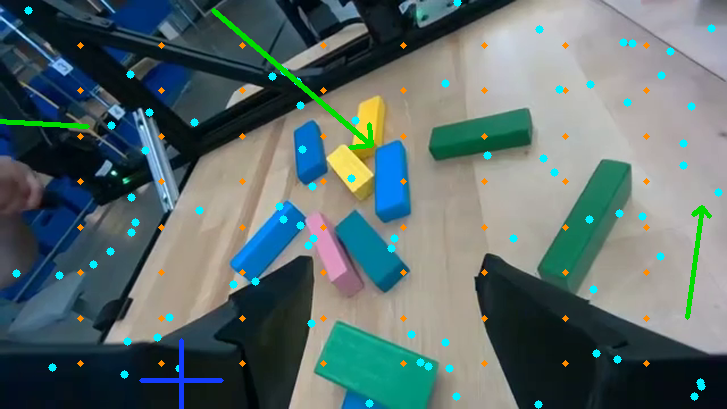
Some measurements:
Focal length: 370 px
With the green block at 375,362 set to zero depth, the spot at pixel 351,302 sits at 2.7 in.
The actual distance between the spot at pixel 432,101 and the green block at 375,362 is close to 10.1 in.
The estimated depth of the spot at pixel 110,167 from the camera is 27.1 in.
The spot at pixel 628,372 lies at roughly 2.1 in from the camera.
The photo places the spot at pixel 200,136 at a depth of 23.1 in.
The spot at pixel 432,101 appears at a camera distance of 14.1 in.
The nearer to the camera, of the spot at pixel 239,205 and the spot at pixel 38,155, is the spot at pixel 239,205.
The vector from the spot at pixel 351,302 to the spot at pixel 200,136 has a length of 17.8 in.
